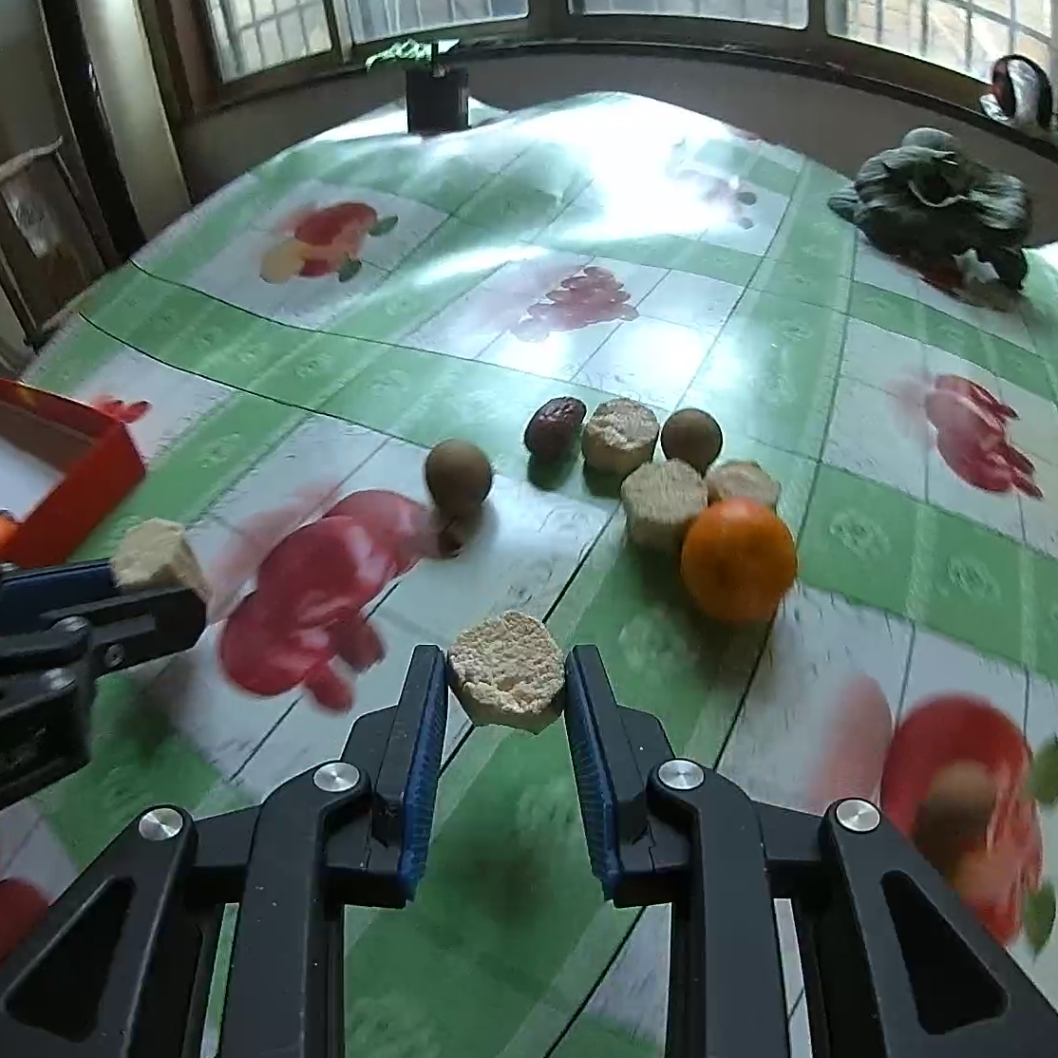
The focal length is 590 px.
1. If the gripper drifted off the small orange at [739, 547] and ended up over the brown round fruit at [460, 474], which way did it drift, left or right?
left
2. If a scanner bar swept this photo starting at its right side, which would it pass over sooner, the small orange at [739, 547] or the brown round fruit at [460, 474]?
the small orange
